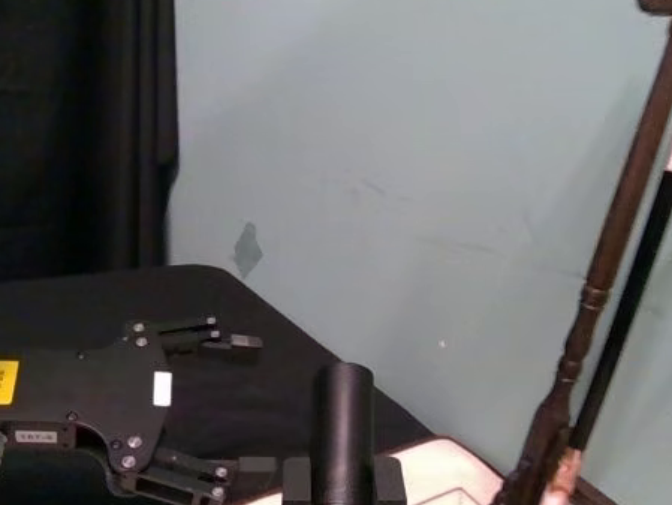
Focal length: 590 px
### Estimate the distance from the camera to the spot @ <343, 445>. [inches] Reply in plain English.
The camera sees the spot @ <343, 445> at a depth of 6.3 in.

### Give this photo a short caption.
Black robot gripper beside a pale wall

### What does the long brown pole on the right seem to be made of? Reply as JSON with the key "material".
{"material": "wood"}

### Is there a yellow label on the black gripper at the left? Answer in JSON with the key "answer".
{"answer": "yes"}

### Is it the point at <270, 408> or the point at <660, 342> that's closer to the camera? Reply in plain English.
Comparing how far the point at <270, 408> and the point at <660, 342> are from the camera, the nearer is the point at <660, 342>.

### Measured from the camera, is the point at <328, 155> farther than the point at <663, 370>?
Yes.

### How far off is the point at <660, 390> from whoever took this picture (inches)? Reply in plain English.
Along the camera's viewing axis, the point at <660, 390> is 14.7 in out.

